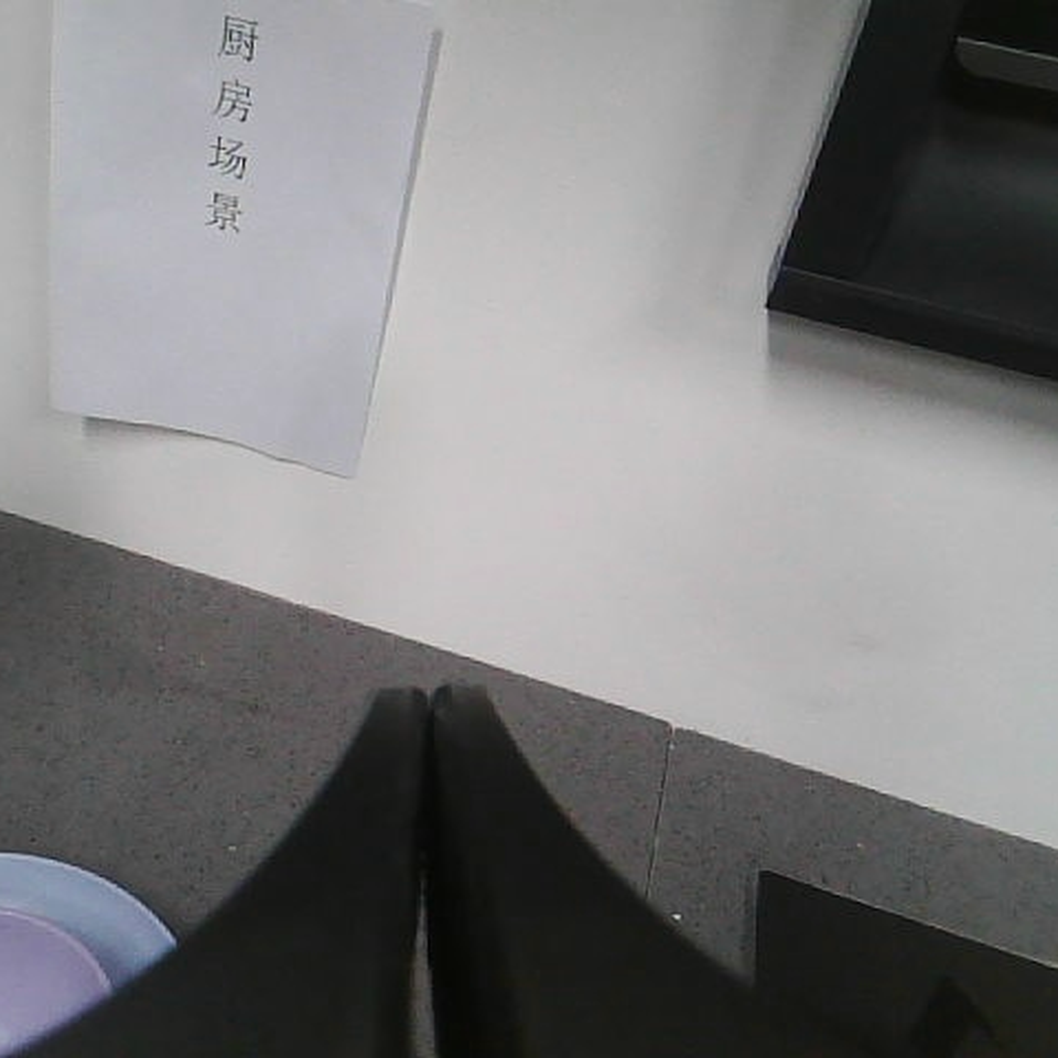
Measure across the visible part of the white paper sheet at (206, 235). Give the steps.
True size: about 21.2 cm
Edge pixels: (51, 233), (397, 238)
Size in the image = sqrt((397 - 51)^2 + (238 - 233)^2) = 346 px
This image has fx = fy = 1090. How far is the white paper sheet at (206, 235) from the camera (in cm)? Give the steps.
Distance from the camera = focal length * true size / size in the image = 1090 * 21.2 / 346 = 66.8 cm
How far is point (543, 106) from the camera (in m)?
0.574
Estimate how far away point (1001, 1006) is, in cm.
57.4
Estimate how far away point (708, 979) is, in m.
0.067
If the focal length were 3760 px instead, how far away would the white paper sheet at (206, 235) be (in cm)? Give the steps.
Distance from the camera = focal length * true size / size in the image = 3760 * 21.2 / 346 = 230.4 cm
